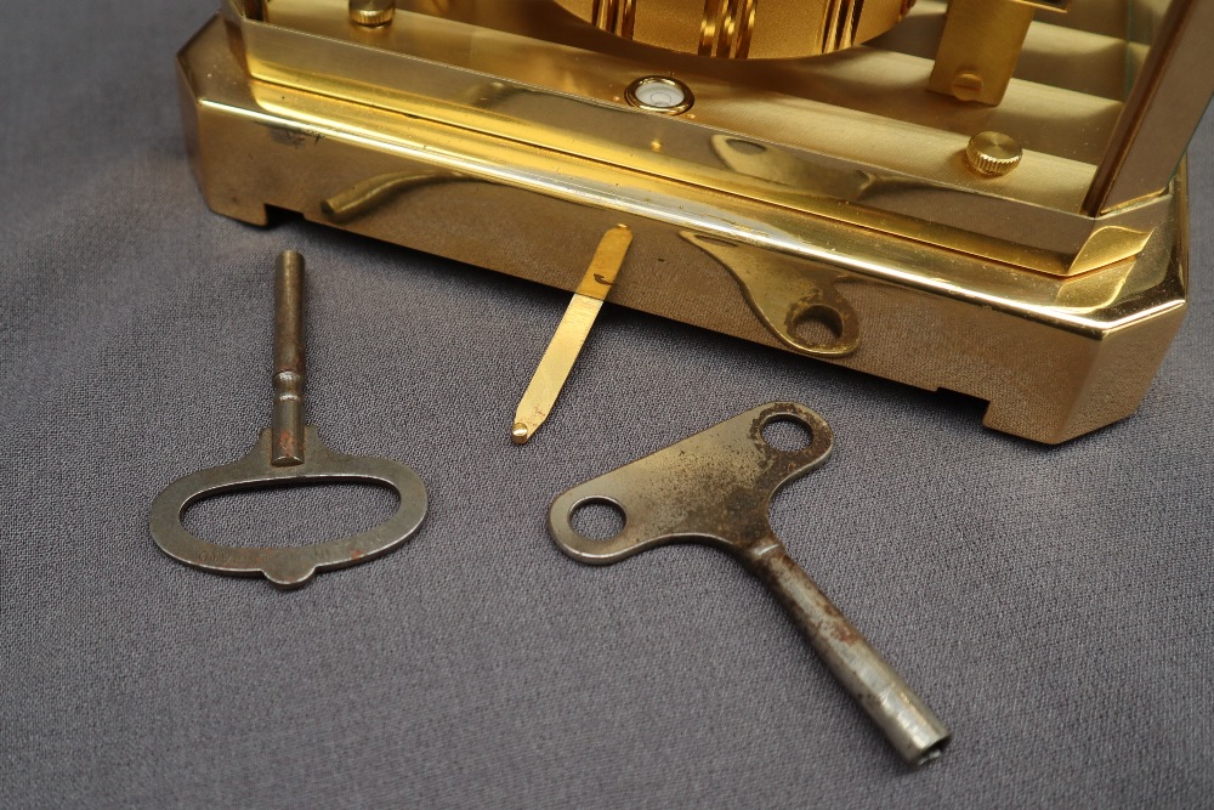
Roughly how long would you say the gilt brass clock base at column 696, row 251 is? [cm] 18.3 cm or so.
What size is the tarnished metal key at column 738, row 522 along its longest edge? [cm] 7.0 cm or so.
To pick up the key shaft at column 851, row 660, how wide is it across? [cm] Just about 0.8 cm.
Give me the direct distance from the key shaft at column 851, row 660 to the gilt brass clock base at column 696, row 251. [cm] Straight line: 8.4 cm.
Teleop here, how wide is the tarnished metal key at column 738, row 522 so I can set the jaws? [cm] Just about 4.4 cm.
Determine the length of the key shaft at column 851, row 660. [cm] I make the key shaft at column 851, row 660 about 4.3 cm.
